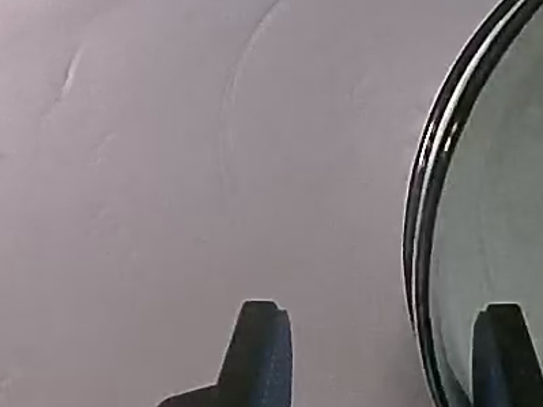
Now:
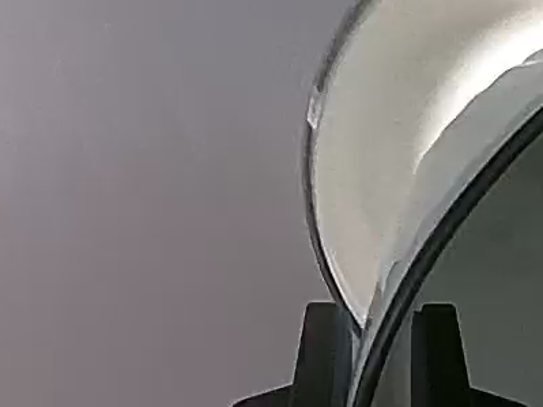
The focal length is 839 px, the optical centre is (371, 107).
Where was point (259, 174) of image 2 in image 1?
[334, 214]
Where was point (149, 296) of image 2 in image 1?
[198, 363]
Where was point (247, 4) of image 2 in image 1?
out of view
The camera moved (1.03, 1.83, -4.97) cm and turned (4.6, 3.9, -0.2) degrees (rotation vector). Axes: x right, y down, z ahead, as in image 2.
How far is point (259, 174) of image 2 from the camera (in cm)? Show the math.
Match in image 1: (334, 214)
Lens distortion: small
Corrected for the turn = (334, 214) rotated by (-4.6, -3.9, 0.2) degrees = (275, 284)
Shift in y = 284 - 174 = 110 px
Pixels from centre = 284 - 107 = 177 px
Depth = (focal length * move down - pixels from centre * move ahead) / shift = (839 * 1.83 - 177 * (-4.97)) / 110 = (1535.37 - (-879.69)) / 110 = 2415.06 / 110 = 22.0 cm
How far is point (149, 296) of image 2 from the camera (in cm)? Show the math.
Match in image 1: (198, 363)
Lens distortion: too large to triangulate
Depth by eye ≈ 21.4 cm
